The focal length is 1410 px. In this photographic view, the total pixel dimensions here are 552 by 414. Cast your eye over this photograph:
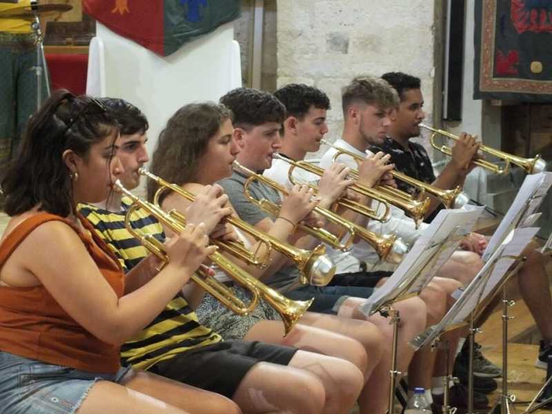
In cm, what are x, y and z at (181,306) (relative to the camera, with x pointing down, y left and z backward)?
(29, 27, -403)

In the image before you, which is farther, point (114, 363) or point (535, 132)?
point (535, 132)

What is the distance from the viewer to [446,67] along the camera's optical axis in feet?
31.8

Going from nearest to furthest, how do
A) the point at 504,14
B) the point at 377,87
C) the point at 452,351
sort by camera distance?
the point at 452,351, the point at 377,87, the point at 504,14

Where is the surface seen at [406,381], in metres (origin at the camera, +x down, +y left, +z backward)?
(0.71, -0.53, -5.75)

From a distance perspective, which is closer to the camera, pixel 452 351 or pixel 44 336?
pixel 44 336

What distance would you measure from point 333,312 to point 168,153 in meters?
1.04

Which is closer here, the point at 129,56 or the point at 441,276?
the point at 441,276

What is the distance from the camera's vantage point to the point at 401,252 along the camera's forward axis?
190 inches

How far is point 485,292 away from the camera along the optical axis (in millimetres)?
4458

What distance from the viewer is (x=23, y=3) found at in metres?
7.34

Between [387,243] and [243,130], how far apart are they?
0.81 meters

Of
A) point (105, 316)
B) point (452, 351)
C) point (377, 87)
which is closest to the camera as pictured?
point (105, 316)

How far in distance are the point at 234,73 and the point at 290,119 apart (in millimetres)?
2158

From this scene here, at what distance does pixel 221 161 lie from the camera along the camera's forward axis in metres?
4.63

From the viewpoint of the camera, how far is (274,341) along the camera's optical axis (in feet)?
14.8

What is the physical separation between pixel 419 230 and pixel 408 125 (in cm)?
112

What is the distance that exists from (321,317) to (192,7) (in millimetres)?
3707

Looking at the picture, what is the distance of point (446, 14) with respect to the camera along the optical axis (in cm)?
968

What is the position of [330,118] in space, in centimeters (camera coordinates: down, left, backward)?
(-61, -37, -962)

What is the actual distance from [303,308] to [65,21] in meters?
7.83

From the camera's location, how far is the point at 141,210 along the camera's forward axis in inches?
163

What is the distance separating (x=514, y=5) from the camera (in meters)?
9.60
